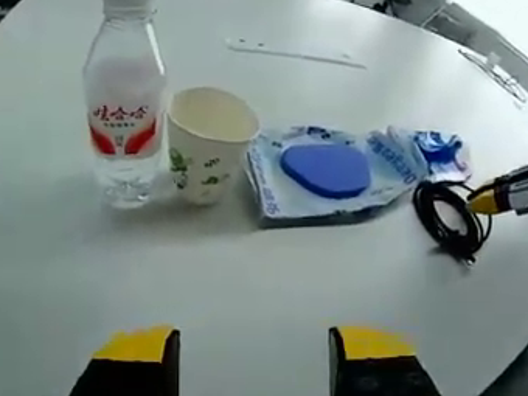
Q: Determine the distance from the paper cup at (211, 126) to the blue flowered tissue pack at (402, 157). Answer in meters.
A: Estimated: 0.236 meters.
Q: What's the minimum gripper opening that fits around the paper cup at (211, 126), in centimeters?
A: Approximately 5.8 centimeters.
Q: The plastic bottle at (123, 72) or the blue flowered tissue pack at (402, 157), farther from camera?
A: The blue flowered tissue pack is further away.
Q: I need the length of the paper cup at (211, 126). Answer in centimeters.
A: That's around 9.6 centimeters.
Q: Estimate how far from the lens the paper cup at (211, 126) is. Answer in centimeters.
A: Approximately 27.3 centimeters.
